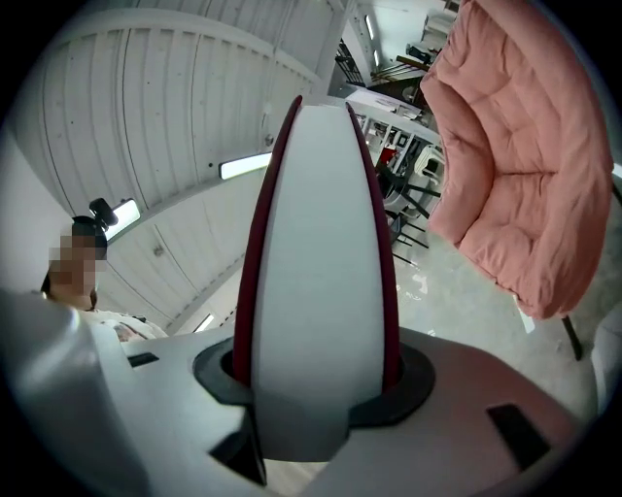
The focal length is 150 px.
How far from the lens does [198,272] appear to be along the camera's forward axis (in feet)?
7.419

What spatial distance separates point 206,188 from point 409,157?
404.3 cm

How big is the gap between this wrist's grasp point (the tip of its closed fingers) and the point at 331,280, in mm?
56

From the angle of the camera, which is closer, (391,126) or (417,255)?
(417,255)

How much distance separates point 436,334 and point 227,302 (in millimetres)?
4189

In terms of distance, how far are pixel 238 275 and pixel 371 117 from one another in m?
4.462

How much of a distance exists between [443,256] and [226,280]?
3.753m

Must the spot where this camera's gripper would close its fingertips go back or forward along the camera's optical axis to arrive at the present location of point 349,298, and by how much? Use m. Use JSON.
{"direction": "back", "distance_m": 0.039}

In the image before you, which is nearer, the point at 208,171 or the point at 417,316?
the point at 417,316

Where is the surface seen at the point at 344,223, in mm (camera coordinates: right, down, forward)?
(16, -12, 73)

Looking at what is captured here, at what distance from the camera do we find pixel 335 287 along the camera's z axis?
68 millimetres

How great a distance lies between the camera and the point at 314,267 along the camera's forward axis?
0.228ft

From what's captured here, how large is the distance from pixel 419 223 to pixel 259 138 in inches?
119.34

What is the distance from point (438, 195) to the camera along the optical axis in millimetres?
1160

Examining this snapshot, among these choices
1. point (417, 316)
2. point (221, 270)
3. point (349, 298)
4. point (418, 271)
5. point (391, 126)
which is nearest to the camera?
point (349, 298)

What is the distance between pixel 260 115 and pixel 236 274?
329.1 centimetres

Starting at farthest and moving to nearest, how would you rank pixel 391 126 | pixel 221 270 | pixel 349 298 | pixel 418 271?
1. pixel 221 270
2. pixel 391 126
3. pixel 418 271
4. pixel 349 298

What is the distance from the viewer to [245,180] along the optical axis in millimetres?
2369

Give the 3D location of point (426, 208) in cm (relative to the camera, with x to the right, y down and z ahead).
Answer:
(178.9, -62.6, 193.3)

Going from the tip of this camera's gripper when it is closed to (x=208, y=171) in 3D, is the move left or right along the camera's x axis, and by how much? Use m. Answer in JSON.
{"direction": "left", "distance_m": 1.457}

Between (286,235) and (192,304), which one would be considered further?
(192,304)

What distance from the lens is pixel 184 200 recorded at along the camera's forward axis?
4.565 ft

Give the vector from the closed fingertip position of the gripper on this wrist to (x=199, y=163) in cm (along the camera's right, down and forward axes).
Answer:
(-147.5, -115.7, 136.5)

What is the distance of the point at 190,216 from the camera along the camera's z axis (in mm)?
1713

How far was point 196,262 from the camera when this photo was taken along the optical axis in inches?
84.41

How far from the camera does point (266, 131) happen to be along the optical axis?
86.43 inches

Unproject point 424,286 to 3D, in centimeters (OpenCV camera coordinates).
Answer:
(116.3, 41.1, 128.8)
